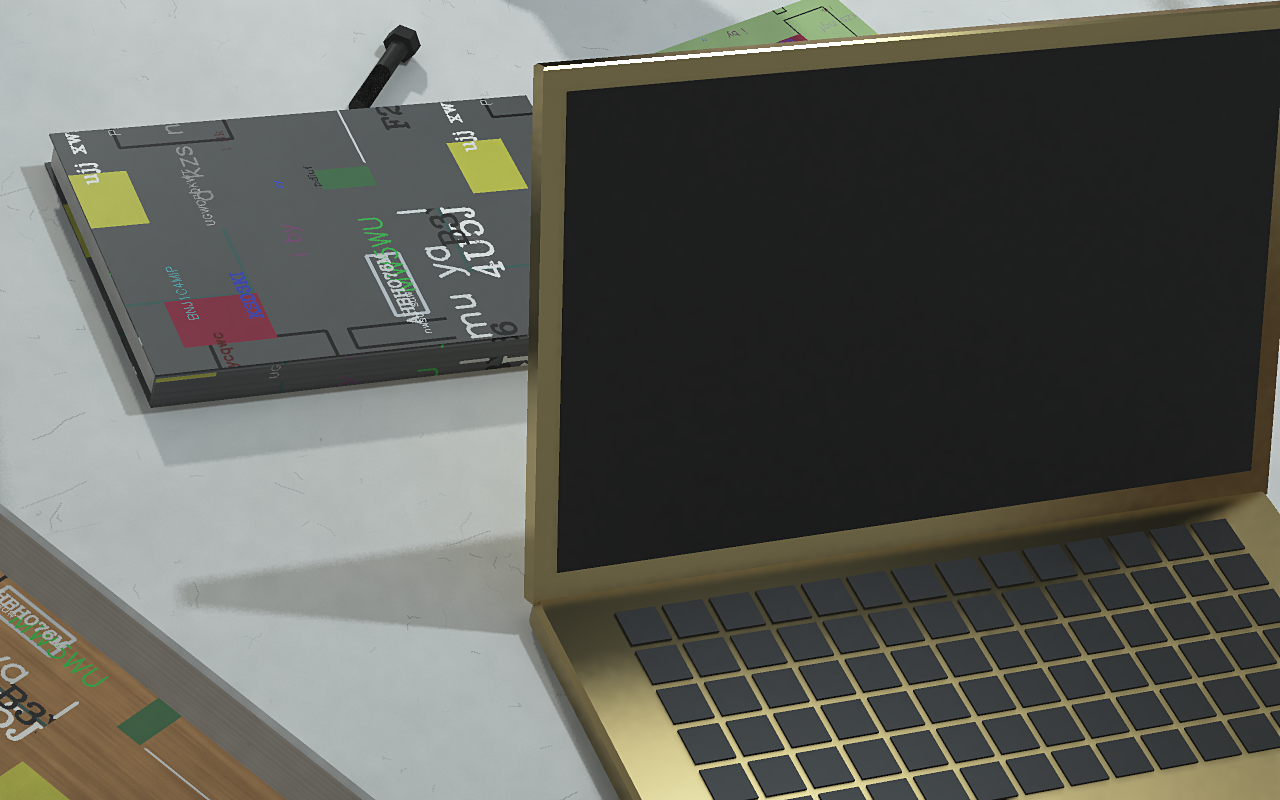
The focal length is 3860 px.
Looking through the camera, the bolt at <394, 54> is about 1.6 m away.
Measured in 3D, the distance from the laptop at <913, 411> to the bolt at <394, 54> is 0.3 m.
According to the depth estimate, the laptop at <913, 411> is 1.4 m from the camera.
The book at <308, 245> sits 1.5 m from the camera.
